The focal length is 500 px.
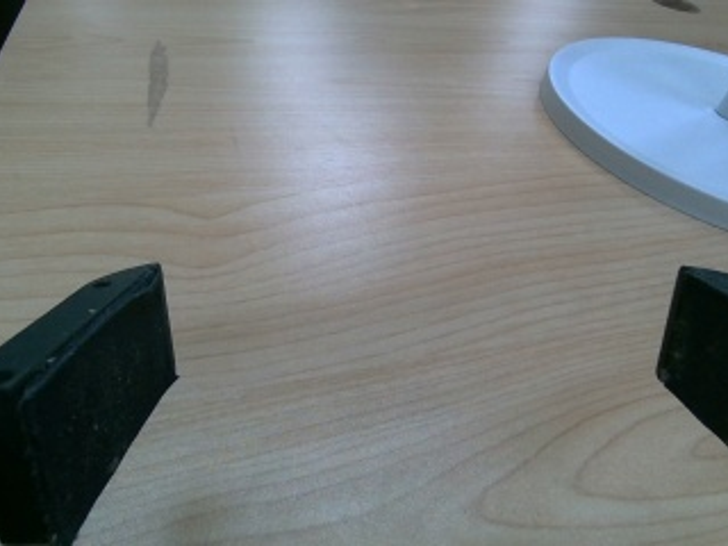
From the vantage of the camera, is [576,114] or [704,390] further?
[576,114]

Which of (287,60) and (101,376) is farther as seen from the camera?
(287,60)

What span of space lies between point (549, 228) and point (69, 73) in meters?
0.233

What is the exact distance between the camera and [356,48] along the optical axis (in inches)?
11.80

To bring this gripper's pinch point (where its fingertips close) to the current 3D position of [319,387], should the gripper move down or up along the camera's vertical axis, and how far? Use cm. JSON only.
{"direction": "down", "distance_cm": 2.4}

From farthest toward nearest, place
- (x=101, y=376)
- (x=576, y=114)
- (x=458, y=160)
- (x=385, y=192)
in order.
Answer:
1. (x=576, y=114)
2. (x=458, y=160)
3. (x=385, y=192)
4. (x=101, y=376)

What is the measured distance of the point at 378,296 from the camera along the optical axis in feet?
0.526

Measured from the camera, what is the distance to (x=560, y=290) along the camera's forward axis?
17.3 centimetres

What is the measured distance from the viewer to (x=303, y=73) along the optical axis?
0.873ft

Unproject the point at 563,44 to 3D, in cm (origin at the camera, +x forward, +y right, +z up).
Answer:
(35.4, 14.3, 16.5)

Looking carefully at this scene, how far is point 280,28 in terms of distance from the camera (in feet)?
1.009

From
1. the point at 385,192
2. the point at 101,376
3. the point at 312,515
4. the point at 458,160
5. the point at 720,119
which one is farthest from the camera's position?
the point at 720,119

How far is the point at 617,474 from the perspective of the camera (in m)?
0.128

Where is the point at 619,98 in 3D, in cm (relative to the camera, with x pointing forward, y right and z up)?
(27.0, 14.1, 9.6)

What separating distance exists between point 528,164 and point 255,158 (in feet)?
0.407

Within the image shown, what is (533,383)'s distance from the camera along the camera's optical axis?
0.144 meters

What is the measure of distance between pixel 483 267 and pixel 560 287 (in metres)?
0.028

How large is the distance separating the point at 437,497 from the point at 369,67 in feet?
0.784

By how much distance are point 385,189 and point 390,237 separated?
0.097 ft

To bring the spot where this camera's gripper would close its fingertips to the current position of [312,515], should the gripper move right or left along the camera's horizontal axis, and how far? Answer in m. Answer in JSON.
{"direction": "left", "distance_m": 0.021}

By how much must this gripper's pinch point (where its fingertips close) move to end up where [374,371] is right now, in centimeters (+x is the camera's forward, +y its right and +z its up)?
(2.7, -0.7, -2.1)

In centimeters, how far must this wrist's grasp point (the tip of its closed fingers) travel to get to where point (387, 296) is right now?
4.7

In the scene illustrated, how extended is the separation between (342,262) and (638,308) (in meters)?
0.104

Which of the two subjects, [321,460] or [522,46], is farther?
[522,46]

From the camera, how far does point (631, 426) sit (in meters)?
0.138

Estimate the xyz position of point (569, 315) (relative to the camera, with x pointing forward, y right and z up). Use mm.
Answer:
(165, 69, -14)

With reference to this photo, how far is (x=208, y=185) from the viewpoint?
18.9cm
